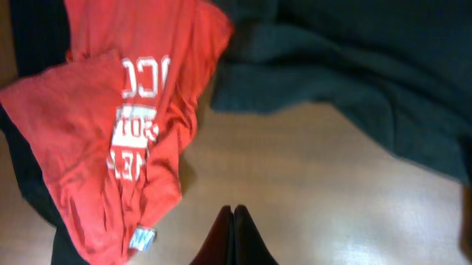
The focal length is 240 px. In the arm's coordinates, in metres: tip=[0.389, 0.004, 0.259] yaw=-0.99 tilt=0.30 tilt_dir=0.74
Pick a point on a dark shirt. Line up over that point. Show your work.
Dark shirt: pixel (354, 73)
Going straight down, the gripper lands at: (245, 126)
Offset right in the picture ≈ 0.154 m
Offset up in the picture ≈ 0.077 m
Picture right, in the arm's axes = (cos(yaw), sin(yaw)) = (cos(-0.99), sin(-0.99)) = (0.549, -0.836)
Picture up, in the arm's axes = (-sin(yaw), cos(yaw)) = (0.836, 0.549)
Move = offset right × picture right + offset up × picture up = 0.154 × (0.549, -0.836) + 0.077 × (0.836, 0.549) = (0.149, -0.086) m
New position = tip + move = (0.389, 0.004) + (0.149, -0.086) = (0.538, -0.082) m
Length of the move = √(0.149² + (-0.086)²) = 0.172 m
Lined up before moving (within 0.02 m)? 0.172 ≥ 0.02, so no
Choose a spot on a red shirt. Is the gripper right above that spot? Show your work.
Red shirt: pixel (126, 117)
Going straight down, the gripper lands at: (245, 126)
Offset right in the picture ≈ -0.169 m
Offset up in the picture ≈ 0.014 m
Picture right, in the arm's axes = (cos(yaw), sin(yaw)) = (cos(-0.99), sin(-0.99)) = (0.549, -0.836)
Picture up, in the arm's axes = (-sin(yaw), cos(yaw)) = (0.836, 0.549)
Move = offset right × picture right + offset up × picture up = -0.169 × (0.549, -0.836) + 0.014 × (0.836, 0.549) = (-0.081, 0.149) m
New position = tip + move = (0.389, 0.004) + (-0.081, 0.149) = (0.308, 0.153) m
Length of the move = √((-0.081)² + 0.149²) = 0.170 m
Lined up (within 0.02 m)? 0.170 ≥ 0.02, so no
